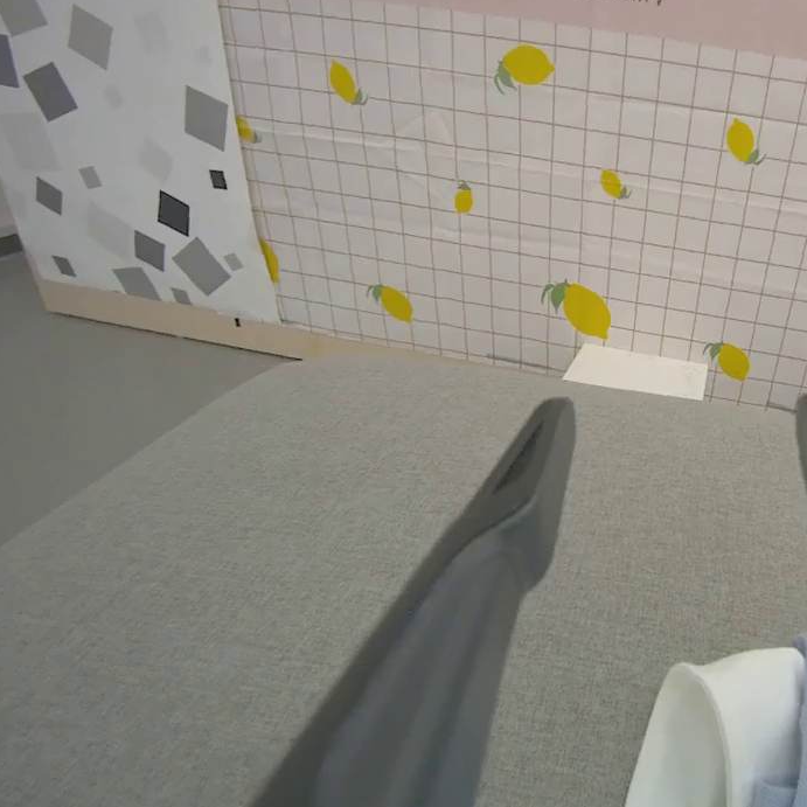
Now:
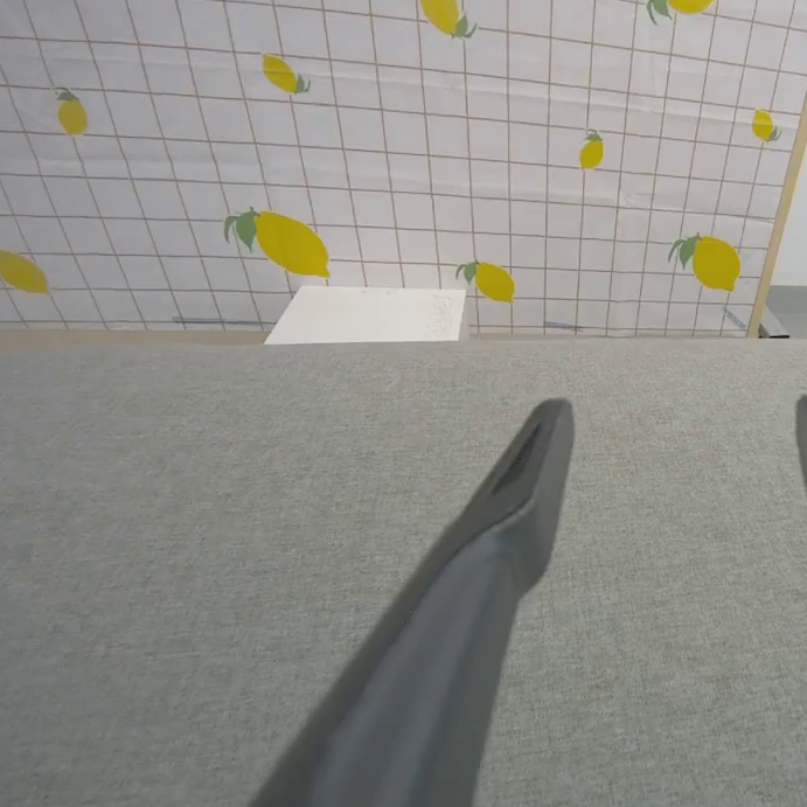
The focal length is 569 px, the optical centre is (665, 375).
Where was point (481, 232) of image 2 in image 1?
[732, 319]
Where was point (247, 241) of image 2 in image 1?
[555, 304]
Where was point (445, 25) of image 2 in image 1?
[741, 154]
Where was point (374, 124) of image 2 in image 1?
[669, 226]
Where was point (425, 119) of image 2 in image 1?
[709, 225]
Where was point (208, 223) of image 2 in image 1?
[532, 287]
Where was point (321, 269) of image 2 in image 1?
[602, 332]
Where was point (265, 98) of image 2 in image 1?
[596, 201]
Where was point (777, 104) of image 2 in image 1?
out of view
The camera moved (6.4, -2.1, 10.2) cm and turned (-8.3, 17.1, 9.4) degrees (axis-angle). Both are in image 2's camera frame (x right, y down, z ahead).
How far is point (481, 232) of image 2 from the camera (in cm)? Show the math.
Same point in image 1: (732, 319)
Lens distortion: small
With the camera's turn undone = (732, 319) rotated by (8.3, -17.1, -9.4) degrees = (543, 236)
Parallax in x = 543 - 481 = 62 px
Pixels from centre = 543 - 665 = -122 px
Depth = (focal length * move right - pixels from centre * move ahead) / parallax = (569 * 6.4 - (-122) * 10.2) / 62 = (3641.6 - (-1244.4)) / 62 = 4886 / 62 = 78.8 cm
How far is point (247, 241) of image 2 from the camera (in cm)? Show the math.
Same point in image 1: (555, 304)
Lens distortion: too large to triangulate
Depth ~ 71.6 cm
